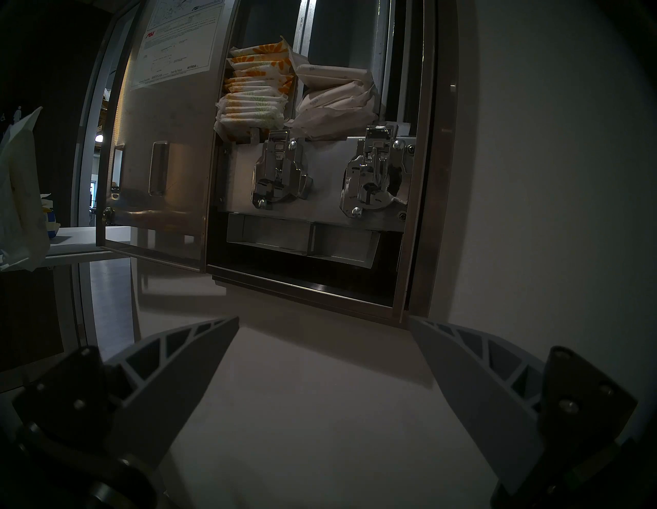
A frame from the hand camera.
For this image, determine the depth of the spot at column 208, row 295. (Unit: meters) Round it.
Approximately 0.43 m.
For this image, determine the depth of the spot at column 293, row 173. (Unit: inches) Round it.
It's about 12 in away.
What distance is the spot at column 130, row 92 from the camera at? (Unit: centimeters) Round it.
Estimated at 40 cm.
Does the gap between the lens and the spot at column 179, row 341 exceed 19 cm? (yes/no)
No.
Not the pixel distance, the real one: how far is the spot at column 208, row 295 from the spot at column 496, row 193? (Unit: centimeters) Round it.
Close to 46 cm.
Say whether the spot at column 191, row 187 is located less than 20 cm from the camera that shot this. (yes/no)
No.
